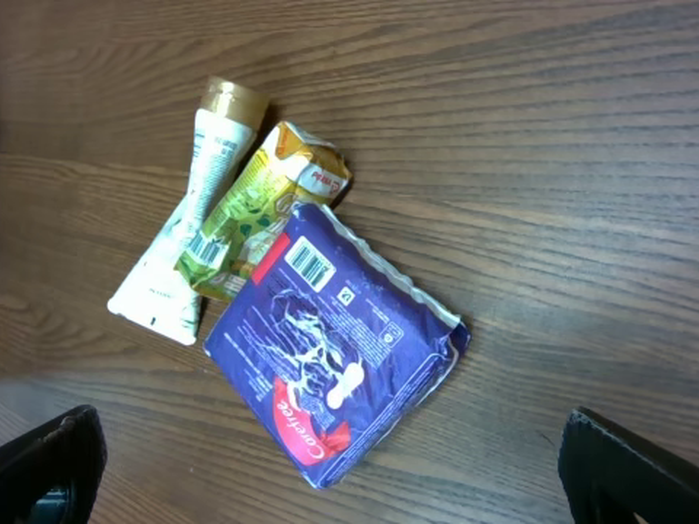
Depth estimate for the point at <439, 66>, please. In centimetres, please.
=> About 31.6 centimetres
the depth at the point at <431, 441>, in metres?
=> About 0.302 metres
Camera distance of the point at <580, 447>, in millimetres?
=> About 90 millimetres
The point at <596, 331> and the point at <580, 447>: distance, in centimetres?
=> About 20.0 centimetres
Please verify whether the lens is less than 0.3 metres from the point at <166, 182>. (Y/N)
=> N
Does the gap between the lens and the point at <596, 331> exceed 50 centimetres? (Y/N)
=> N
